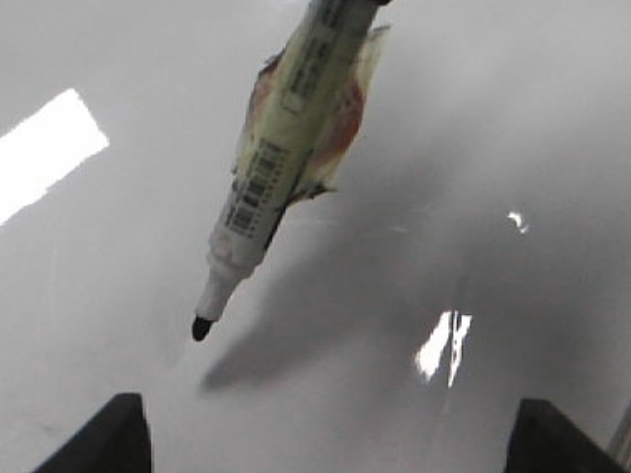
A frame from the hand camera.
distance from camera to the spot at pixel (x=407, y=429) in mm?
227 millimeters

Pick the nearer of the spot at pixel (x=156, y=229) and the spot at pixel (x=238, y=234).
the spot at pixel (x=238, y=234)

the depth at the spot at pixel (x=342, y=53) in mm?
177 millimeters

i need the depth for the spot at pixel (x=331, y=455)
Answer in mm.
217 millimeters

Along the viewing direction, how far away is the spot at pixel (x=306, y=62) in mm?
178 millimeters

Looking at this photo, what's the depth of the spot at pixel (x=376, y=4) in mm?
175 millimeters

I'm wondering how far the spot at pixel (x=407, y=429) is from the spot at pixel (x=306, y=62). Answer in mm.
107 millimeters

